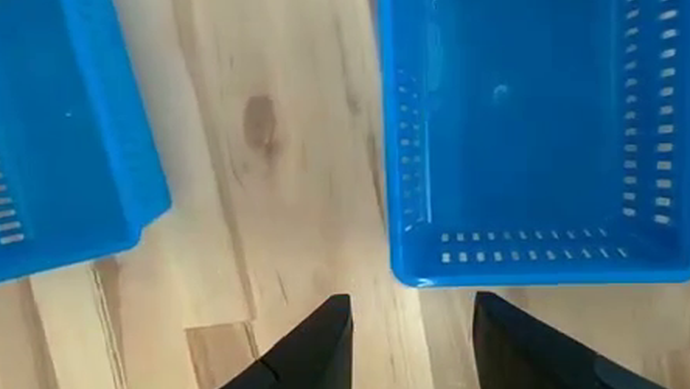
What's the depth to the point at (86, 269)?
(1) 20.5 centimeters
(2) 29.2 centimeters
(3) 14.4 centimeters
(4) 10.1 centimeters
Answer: 2
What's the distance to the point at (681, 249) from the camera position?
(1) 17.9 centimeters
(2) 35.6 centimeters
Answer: 1
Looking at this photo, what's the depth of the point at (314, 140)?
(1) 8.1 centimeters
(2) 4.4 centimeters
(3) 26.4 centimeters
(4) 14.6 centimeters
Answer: 3
